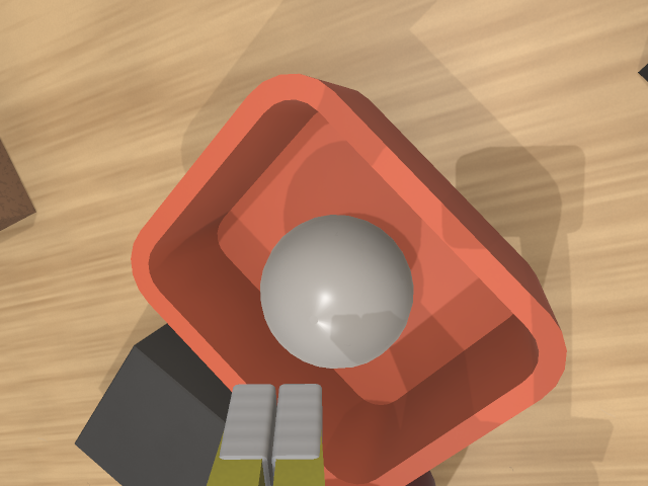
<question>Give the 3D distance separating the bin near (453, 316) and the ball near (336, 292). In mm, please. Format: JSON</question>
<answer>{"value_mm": 70}</answer>
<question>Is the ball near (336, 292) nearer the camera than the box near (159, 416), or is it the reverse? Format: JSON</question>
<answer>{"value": "ball"}</answer>
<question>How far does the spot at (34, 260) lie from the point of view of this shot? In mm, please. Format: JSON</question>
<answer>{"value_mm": 259}</answer>
